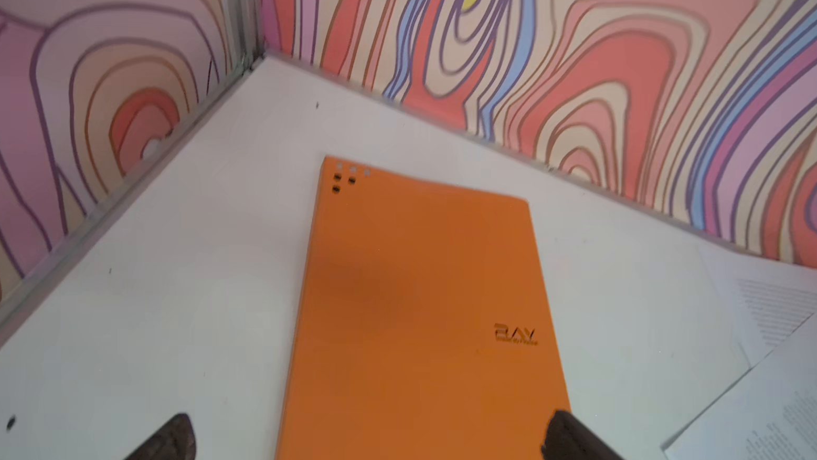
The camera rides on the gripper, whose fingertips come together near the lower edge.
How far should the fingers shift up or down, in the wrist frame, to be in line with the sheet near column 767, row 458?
8.3 inches down

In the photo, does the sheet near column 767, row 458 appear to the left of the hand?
no

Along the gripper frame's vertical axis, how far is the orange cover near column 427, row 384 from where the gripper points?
5.6 inches down

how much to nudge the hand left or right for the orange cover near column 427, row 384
2.1 inches to the right

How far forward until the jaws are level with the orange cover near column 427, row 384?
5.6 inches

